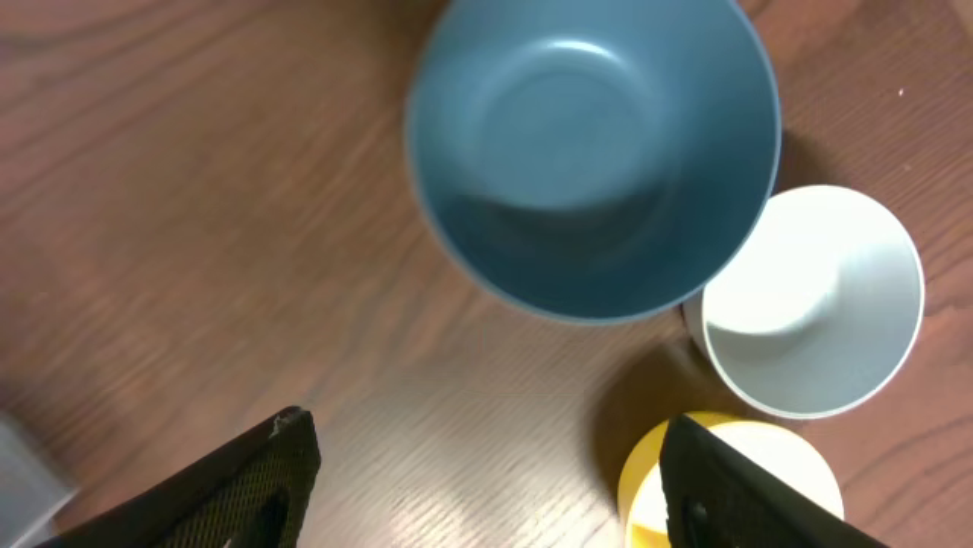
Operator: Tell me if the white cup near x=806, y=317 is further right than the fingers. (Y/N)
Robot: Y
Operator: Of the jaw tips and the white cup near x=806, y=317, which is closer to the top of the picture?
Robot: the white cup near x=806, y=317
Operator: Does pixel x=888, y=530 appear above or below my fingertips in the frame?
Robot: below
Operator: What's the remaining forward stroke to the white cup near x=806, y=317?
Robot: ~192 millimeters
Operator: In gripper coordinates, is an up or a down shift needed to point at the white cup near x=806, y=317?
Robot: down
